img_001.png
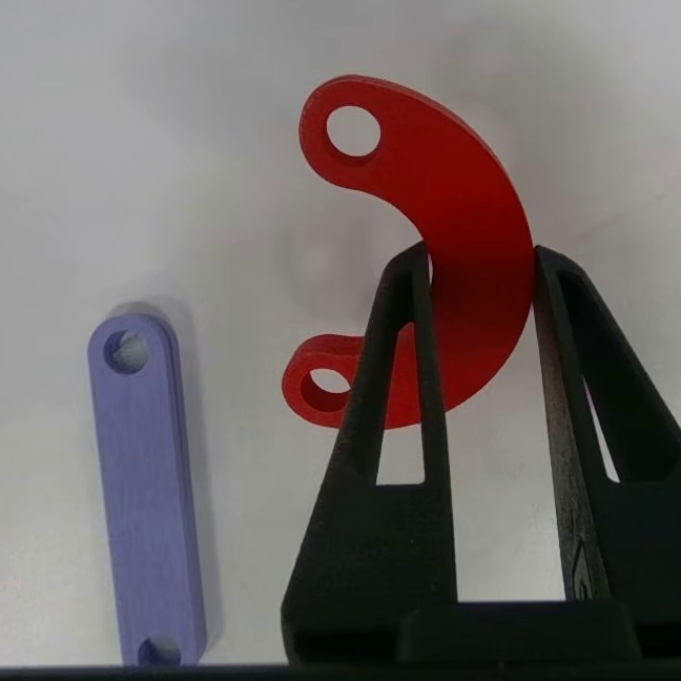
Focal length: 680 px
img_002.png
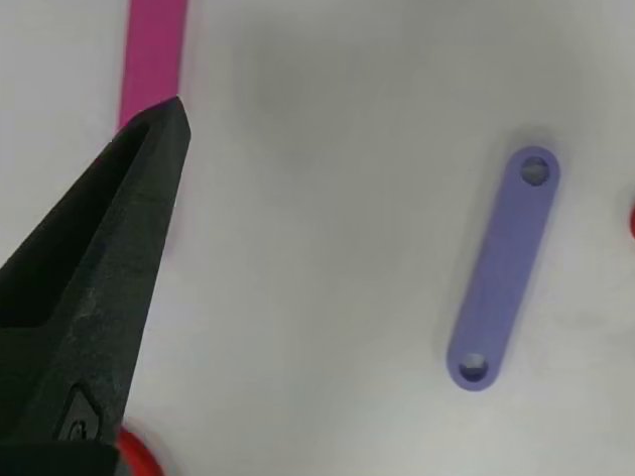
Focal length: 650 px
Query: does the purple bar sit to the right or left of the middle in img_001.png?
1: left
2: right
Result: 1
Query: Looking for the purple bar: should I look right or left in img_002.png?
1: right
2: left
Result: 1
